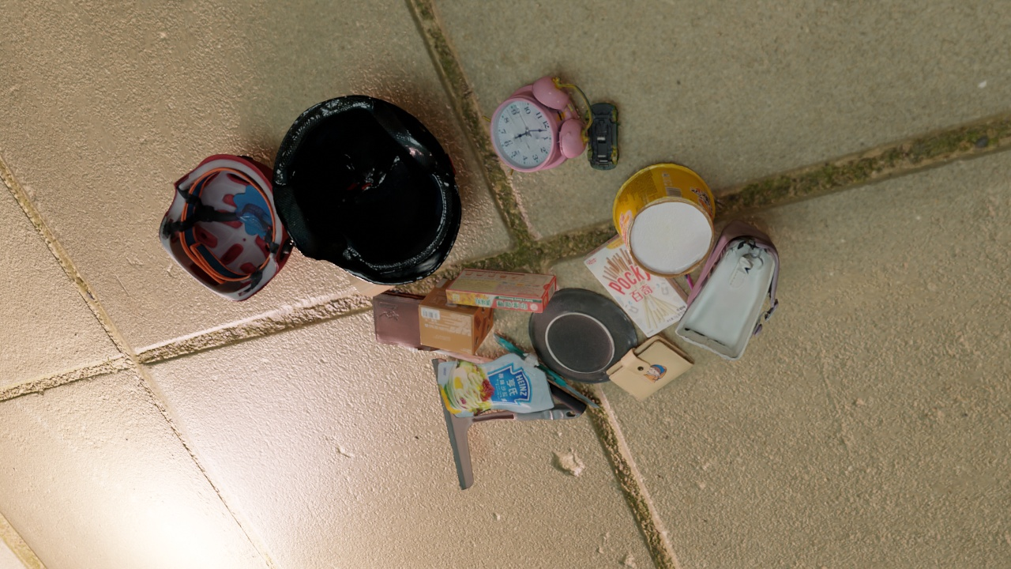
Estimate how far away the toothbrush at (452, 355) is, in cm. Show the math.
Edges: (403, 347), (491, 360)
Real size across the view ~ 15.6 cm
Apparent size = sqrt((491 - 403)**2 + (360 - 347)**2) = 89 px
Focal length ~ 720 px
Depth = focal length * real size / apparent size = 720 * 15.6 / 89 = 126.2 cm
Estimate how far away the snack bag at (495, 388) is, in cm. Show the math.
Edges: (441, 393), (547, 379)
Real size across the view ~ 18.1 cm
Apparent size = sqrt((547 - 441)**2 + (393 - 379)**2) = 107 px
Depth = focal length * real size / apparent size = 720 * 18.1 / 107 = 121.8 cm
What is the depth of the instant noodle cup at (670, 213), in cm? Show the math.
Edges: (663, 163), (663, 277)
Real size across the view ~ 14.9 cm
Apparent size = 277 - 163 = 114 px
Depth = focal length * real size / apparent size = 720 * 14.9 / 114 = 94.1 cm
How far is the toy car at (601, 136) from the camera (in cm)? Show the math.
Edges: (603, 101), (602, 170)
Real size across the view ~ 9.2 cm
Apparent size = sqrt((603 - 602)**2 + (170 - 101)**2) = 69 px
Depth = focal length * real size / apparent size = 720 * 9.2 / 69 = 96.0 cm
